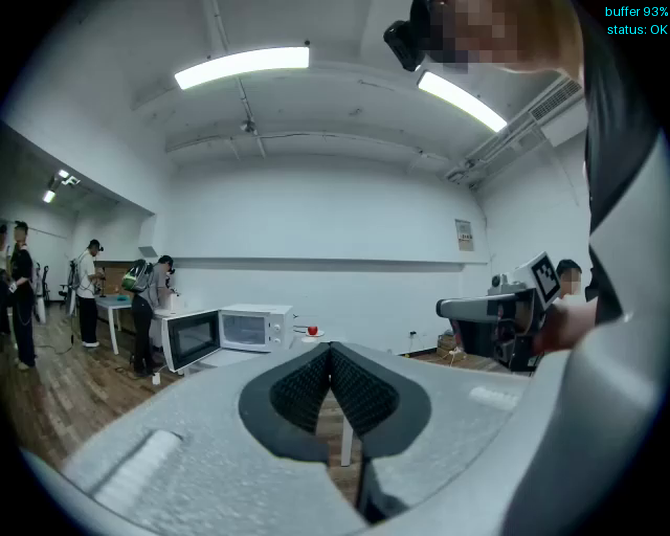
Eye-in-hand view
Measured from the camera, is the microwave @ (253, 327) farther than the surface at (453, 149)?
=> nope
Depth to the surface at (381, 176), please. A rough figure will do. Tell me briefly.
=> The camera is 2.3 m from the surface at (381, 176).
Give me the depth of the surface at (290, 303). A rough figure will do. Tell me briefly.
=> Roughly 2.0 m from the viewpoint.
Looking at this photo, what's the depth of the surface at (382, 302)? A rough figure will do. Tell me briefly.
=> I'd estimate 2.2 m.
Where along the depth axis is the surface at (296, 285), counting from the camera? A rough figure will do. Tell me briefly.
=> About 2.1 m from the camera.
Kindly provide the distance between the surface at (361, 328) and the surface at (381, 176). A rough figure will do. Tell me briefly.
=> Straight line: 2.3 m.
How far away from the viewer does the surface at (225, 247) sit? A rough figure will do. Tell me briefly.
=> I'd say 1.9 m.
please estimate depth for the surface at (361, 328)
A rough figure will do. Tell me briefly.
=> It's roughly 2.1 m from the lens.
